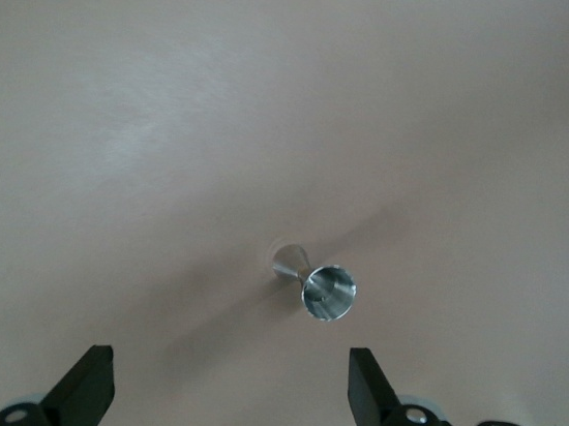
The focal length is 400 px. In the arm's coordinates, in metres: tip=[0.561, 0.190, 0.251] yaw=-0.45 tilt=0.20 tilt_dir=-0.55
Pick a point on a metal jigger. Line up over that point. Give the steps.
Metal jigger: pixel (329, 286)
Where the gripper would land: (197, 236)
Error right in the image ≈ 0.110 m
Error up in the image ≈ -0.035 m
Image right, in the arm's axes = (cos(yaw), sin(yaw)) = (cos(-0.45), sin(-0.45)) = (0.900, -0.435)
Image up, in the arm's axes = (-sin(yaw), cos(yaw)) = (0.435, 0.900)
Move = error right × image right + error up × image up = 0.110 × (0.900, -0.435) + (-0.035) × (0.435, 0.900) = (0.084, -0.079) m
Target = tip + move = (0.561, 0.190) + (0.084, -0.079) = (0.645, 0.111) m
Length of the move = √(0.084² + (-0.079)²) = 0.115 m
Already lined up (within 0.02 m)? 0.115 ≥ 0.02, so no
